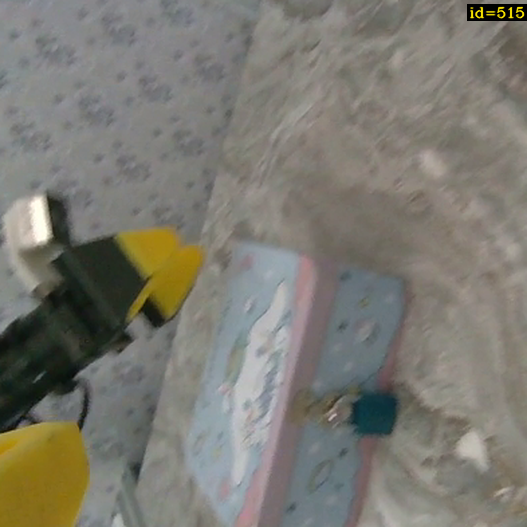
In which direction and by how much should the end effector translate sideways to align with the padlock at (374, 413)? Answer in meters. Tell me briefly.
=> About 0.022 metres right, I think.
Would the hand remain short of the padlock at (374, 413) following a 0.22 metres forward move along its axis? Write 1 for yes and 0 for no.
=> 0
